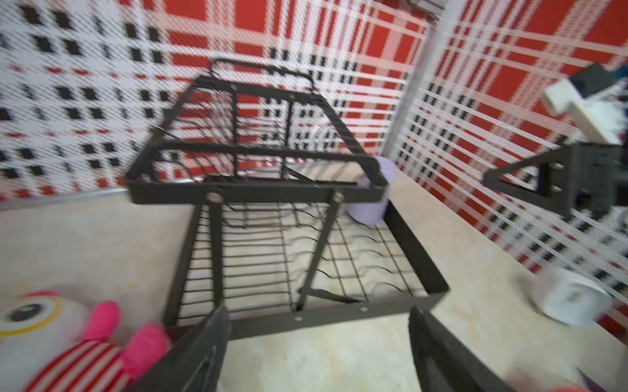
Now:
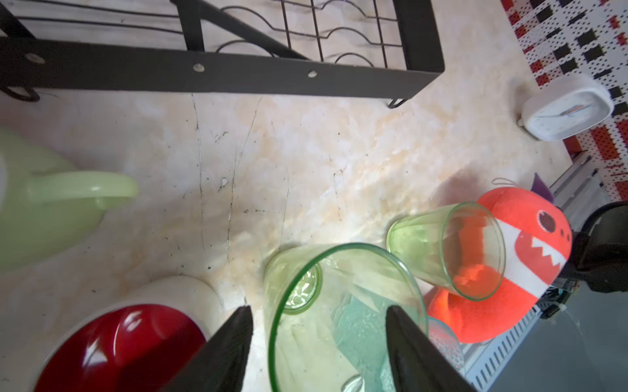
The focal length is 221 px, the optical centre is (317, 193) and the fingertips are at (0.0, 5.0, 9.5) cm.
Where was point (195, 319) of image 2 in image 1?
out of view
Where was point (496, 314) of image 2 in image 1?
out of view
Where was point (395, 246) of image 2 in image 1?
out of view
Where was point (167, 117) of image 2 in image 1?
[266, 353]
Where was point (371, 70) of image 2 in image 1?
[401, 300]
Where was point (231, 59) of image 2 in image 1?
[317, 311]
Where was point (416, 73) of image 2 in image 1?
[433, 295]
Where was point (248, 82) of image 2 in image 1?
[323, 320]
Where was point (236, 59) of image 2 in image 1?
[320, 310]
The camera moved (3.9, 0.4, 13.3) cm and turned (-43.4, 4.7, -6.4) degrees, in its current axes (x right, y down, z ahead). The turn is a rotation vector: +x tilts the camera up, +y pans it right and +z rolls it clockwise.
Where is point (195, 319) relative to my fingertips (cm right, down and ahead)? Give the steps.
Match in image 1: out of view, so can't triangulate
Estimated depth ≈ 13.1 cm
Right of the camera ≈ -7.2 cm
Down from the camera ≈ 7.0 cm
Offset = (right, down, depth) − fingertips = (-7.2, 7.0, 13.1) − (0.0, 5.0, 9.5) = (-7.2, 2.0, 3.6) cm
Between the fingers? no
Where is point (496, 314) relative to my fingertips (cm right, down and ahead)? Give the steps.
Match in image 1: out of view, so can't triangulate
Estimated depth ≈ 23.2 cm
Right of the camera ≈ 18.8 cm
Down from the camera ≈ 12.0 cm
Offset = (right, down, depth) − fingertips = (18.8, 12.0, 23.2) − (0.0, 5.0, 9.5) = (18.8, 7.0, 13.7) cm
Between the fingers? no
